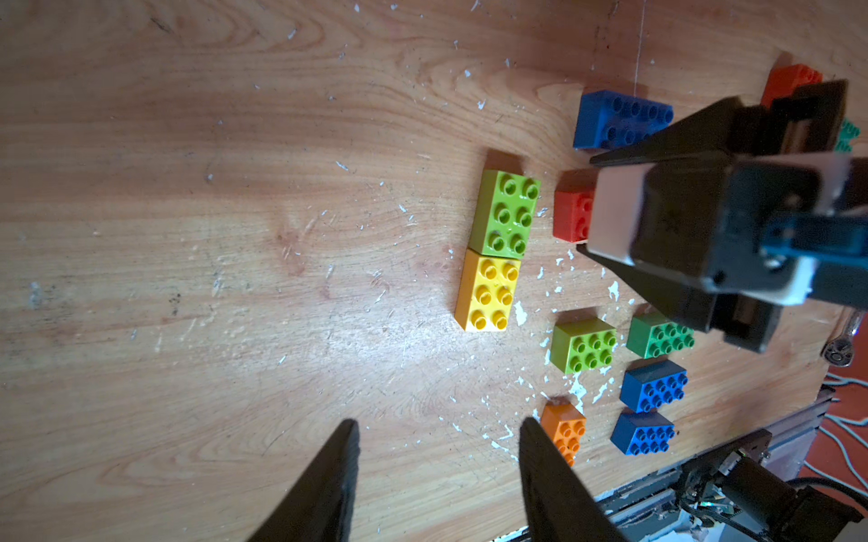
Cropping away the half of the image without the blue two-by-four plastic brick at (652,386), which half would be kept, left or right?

right

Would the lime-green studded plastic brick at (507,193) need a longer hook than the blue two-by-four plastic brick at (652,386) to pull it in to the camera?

no

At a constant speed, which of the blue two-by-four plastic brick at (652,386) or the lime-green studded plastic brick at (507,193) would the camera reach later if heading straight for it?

the blue two-by-four plastic brick

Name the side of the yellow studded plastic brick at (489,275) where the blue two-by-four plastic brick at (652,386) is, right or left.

right

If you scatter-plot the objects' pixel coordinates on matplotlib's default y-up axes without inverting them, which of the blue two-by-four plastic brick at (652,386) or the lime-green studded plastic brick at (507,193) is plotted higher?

the blue two-by-four plastic brick

